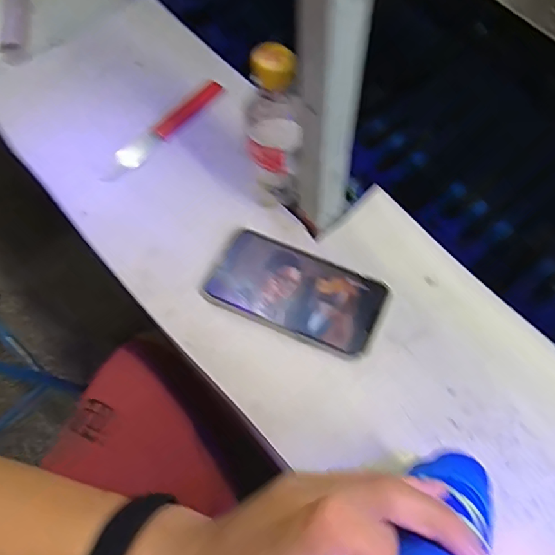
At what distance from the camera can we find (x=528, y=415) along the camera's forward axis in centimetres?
40.6

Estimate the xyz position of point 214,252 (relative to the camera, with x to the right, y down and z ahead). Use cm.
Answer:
(-5.9, -2.3, 48.4)

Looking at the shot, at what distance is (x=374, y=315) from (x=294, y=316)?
0.072 metres

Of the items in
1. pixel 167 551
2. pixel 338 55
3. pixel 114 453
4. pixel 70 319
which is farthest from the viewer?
pixel 70 319

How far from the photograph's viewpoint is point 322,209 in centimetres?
47.3

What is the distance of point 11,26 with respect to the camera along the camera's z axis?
2.123 feet

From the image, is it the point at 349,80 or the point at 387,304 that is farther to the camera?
the point at 387,304

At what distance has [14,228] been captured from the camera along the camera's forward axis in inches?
54.00

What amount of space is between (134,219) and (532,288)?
1.430ft

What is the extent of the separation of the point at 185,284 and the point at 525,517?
0.350 metres

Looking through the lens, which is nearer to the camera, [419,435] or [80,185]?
[419,435]

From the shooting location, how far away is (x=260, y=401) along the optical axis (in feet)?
1.382

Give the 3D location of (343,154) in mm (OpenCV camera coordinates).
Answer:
(56, -100, 414)

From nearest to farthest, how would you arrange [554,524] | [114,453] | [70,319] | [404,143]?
[554,524], [114,453], [404,143], [70,319]

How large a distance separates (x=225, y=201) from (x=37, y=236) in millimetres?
1041

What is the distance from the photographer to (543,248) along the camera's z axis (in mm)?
566

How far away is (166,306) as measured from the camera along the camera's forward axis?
1.526ft

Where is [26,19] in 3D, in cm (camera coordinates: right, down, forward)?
(-30.1, -31.1, 65.2)

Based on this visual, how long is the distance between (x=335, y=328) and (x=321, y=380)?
0.159 feet

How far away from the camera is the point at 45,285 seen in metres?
1.240

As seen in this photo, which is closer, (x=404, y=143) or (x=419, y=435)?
(x=419, y=435)

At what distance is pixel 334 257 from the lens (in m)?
0.480

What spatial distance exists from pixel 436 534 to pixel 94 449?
0.409m
